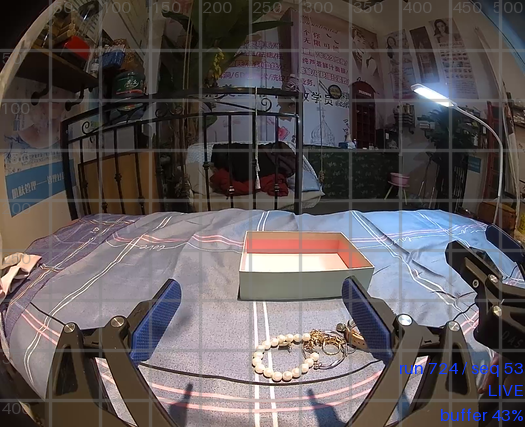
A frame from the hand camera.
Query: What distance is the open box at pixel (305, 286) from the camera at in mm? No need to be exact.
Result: 262 millimetres
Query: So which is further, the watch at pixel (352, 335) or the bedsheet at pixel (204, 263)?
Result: the bedsheet
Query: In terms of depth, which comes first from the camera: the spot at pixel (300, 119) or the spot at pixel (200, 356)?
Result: the spot at pixel (200, 356)
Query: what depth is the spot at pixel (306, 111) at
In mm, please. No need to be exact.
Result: 2539 millimetres
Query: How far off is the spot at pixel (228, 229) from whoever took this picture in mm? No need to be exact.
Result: 471 millimetres
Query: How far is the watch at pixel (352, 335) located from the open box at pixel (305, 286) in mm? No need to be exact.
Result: 99 millimetres
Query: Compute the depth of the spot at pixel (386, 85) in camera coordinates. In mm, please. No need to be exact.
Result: 2522 millimetres
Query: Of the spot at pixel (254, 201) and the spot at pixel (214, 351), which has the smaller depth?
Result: the spot at pixel (214, 351)
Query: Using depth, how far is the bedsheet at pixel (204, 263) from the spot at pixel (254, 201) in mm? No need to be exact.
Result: 663 millimetres
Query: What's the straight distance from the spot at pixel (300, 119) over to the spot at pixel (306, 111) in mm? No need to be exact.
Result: 2011 millimetres
